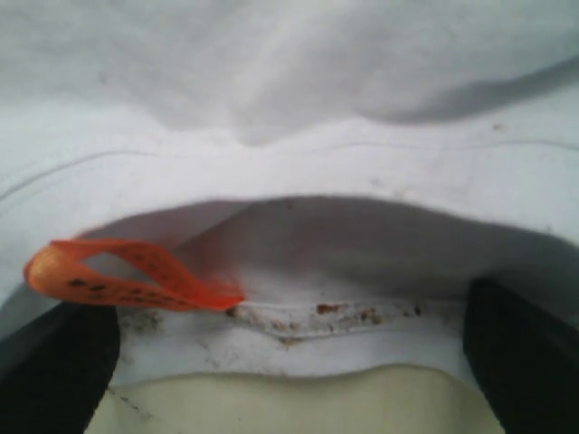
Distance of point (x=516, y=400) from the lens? 9.7 cm
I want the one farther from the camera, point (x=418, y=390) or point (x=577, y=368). Point (x=418, y=390)
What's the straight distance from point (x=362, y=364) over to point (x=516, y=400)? 3.7 cm
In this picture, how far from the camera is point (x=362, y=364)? 11.9 cm
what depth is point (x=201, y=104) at 10.1 cm
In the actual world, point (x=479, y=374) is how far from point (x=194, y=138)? 9.1 cm
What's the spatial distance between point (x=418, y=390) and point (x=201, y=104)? 9.6 cm
